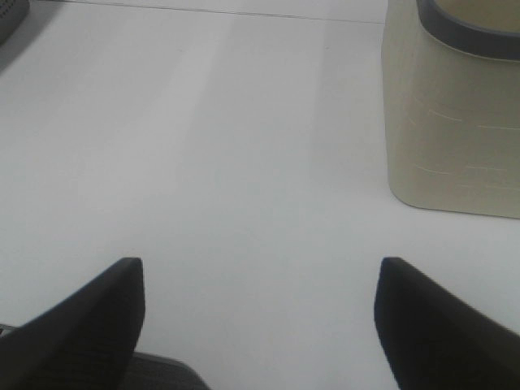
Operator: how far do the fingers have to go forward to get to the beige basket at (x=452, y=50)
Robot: Approximately 19.0 cm.
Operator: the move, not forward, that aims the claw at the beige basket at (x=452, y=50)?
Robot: Shift it 13.5 cm right and 5.5 cm up.
